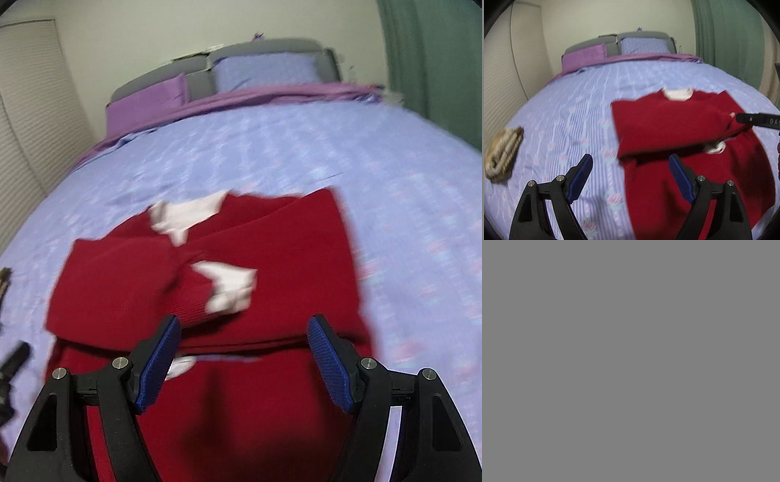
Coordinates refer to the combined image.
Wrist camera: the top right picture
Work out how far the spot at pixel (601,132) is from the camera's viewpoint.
24.2cm from the camera.
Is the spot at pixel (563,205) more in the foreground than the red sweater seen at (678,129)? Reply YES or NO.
YES.
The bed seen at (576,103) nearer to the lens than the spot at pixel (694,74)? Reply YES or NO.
YES.
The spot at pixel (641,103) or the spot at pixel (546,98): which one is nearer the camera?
The spot at pixel (641,103) is nearer the lens.
